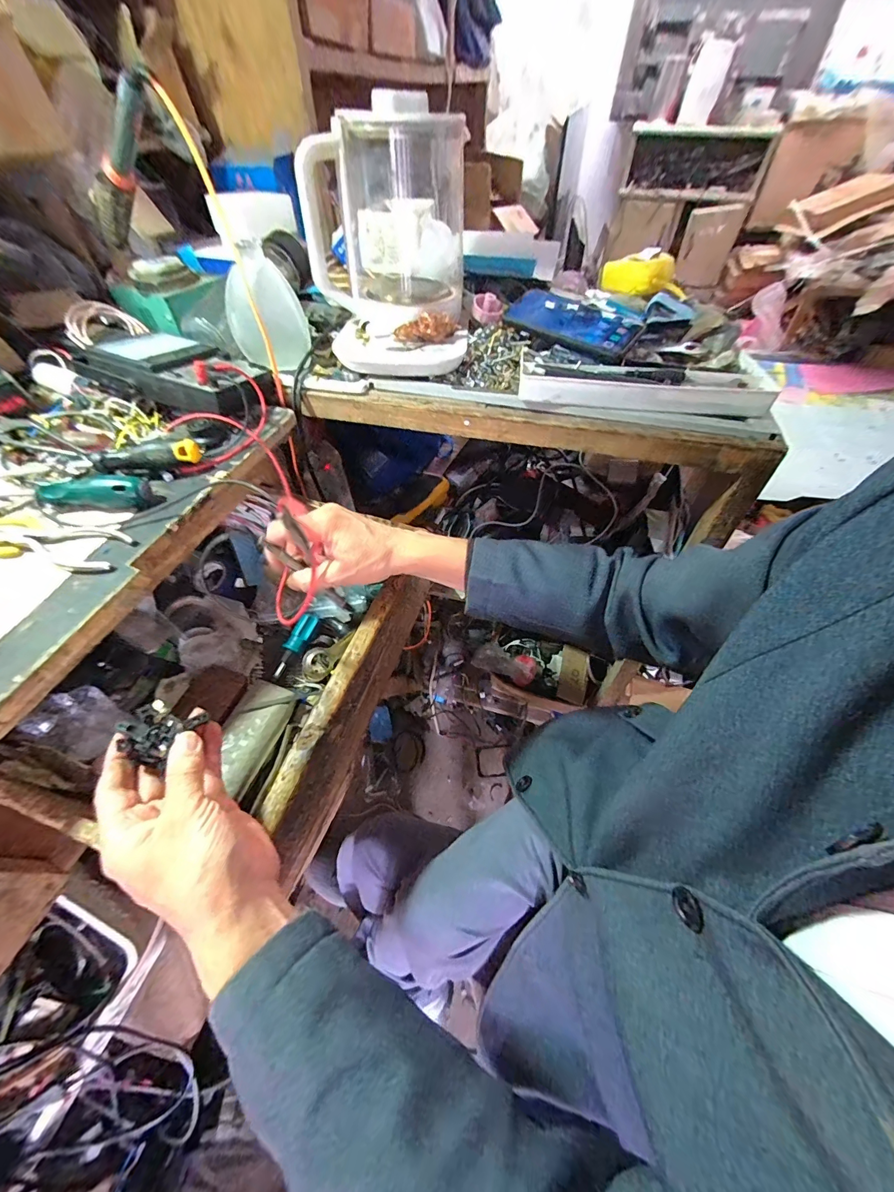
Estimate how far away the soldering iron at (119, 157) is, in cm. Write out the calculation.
Edges: (133, 64), (110, 248)
Physical span across the line of sight ≈ 19.9 cm
Apparent span = sqrt((133 - 110)^2 + (248 - 64)^2) = 185 px
Focal length ≈ 400 px
Depth = focal length * physical span / apparent span = 400 * 19.9 / 185 = 43.0 cm
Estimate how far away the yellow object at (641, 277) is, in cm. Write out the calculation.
Edges: (599, 277), (674, 274)
Physical span across the line of sight ≈ 10.5 cm
Apparent span = sqrt((674 - 599)^2 + (277 - 274)^2) = 75 px
Depth = focal length * physical span / apparent span = 400 * 10.5 / 75 = 56.0 cm
